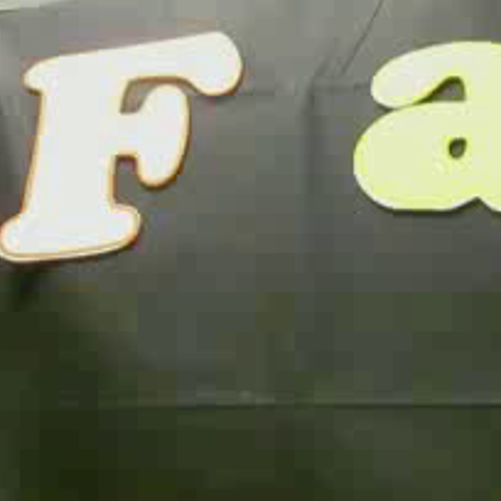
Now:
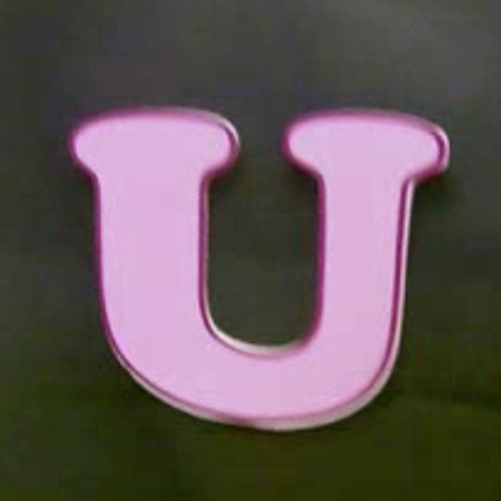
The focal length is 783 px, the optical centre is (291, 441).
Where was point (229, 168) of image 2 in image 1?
out of view
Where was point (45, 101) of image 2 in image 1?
out of view
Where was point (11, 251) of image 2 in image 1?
out of view
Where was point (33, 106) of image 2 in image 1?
out of view
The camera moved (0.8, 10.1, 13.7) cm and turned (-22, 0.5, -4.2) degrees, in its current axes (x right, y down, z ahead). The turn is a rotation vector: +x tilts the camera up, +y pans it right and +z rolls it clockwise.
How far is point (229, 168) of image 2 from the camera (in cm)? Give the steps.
Same point in image 1: out of view, so can't triangulate
Depth ≈ 58.9 cm
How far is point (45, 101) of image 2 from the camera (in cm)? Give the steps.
Same point in image 1: out of view, so can't triangulate
Depth ≈ 59.7 cm
